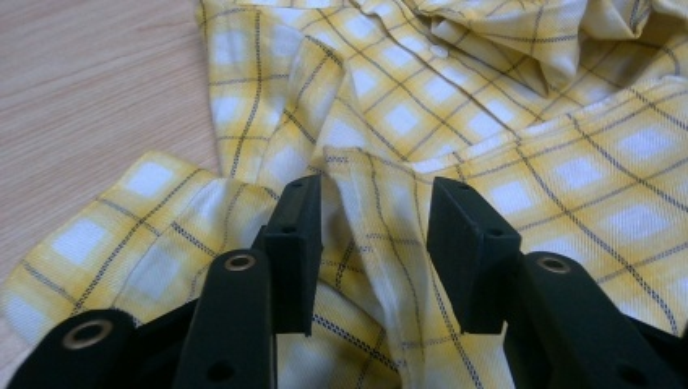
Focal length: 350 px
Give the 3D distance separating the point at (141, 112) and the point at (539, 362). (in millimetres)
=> About 171 mm.
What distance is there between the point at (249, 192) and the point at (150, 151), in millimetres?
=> About 59 mm.
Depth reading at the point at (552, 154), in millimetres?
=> About 157 mm.
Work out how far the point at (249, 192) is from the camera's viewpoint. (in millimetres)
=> About 114 mm.
